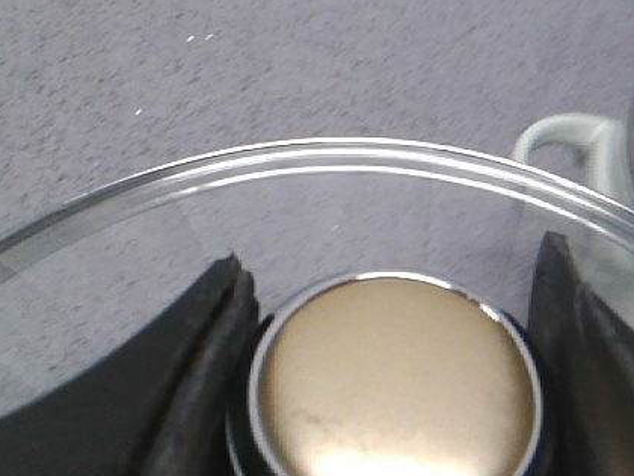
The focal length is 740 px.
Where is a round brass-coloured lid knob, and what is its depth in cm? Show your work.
Pixel: (394, 393)
Edges: (255, 425), (534, 374)
Span in pixels = √((534 − 255)² + (425 − 374)²) = 284 px
True span ≈ 3.7 cm
Distance from the camera = focal length × true span / span in pixels = 740 × 3.7 / 284 = 9.6 cm
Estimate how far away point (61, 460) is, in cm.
6.6
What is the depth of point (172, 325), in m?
0.09
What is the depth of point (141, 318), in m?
0.33
